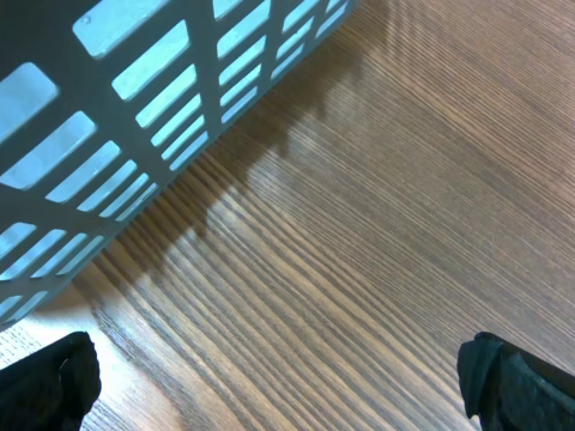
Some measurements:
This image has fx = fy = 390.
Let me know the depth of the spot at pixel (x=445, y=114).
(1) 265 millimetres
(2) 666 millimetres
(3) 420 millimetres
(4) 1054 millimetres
(1) 265 millimetres
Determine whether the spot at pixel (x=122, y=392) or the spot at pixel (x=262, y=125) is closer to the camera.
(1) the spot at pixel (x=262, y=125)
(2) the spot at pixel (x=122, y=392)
(2) the spot at pixel (x=122, y=392)
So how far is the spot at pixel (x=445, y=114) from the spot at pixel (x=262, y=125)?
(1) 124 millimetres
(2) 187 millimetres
(1) 124 millimetres
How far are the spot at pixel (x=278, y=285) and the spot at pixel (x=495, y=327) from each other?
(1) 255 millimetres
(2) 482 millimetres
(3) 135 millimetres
(3) 135 millimetres
